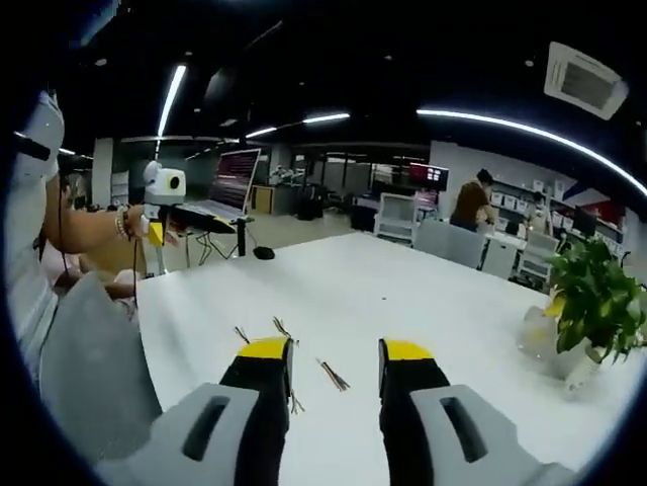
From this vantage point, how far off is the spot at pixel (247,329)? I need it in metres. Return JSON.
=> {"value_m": 0.40}
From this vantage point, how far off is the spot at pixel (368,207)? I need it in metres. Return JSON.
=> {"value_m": 4.66}
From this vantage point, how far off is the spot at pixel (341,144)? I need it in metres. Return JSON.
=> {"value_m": 5.32}
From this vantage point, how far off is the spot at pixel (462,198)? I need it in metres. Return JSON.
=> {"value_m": 2.10}
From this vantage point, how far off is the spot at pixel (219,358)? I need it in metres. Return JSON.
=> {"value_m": 0.31}
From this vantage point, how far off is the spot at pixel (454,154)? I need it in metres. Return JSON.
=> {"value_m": 4.49}
